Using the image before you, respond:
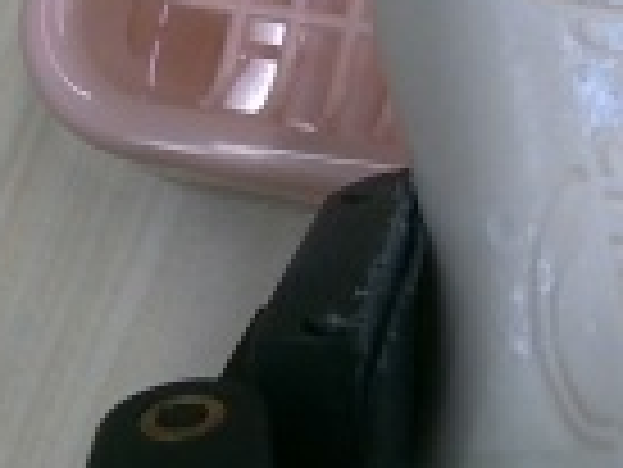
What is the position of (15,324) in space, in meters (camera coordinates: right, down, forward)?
(-0.047, 0.015, 0.178)

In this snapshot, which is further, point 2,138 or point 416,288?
point 2,138

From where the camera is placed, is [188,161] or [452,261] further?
[188,161]

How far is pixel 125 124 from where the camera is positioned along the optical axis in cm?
14.3

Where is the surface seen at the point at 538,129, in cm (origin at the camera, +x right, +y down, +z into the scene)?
(1.7, -0.8, 7.1)

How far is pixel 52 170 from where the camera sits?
17.9cm

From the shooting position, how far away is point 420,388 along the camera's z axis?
0.081m

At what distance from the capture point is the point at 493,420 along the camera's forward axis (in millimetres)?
71

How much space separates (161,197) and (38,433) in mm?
43

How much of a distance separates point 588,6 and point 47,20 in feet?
0.307

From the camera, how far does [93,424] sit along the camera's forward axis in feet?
0.570

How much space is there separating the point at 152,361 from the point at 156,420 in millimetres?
103

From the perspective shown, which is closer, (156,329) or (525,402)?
(525,402)

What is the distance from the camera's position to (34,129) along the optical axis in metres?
0.180

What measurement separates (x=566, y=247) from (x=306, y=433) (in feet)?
0.073

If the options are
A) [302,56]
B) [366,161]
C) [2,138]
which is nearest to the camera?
[366,161]

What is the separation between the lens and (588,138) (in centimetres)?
7.0

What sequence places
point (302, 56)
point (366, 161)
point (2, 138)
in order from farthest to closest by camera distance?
point (2, 138)
point (302, 56)
point (366, 161)

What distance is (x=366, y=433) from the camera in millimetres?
69

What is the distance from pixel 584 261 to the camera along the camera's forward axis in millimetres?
70

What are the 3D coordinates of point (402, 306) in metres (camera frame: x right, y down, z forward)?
(0.007, 0.006, 0.077)

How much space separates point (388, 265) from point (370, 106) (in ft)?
0.264

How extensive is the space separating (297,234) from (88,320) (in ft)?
0.121
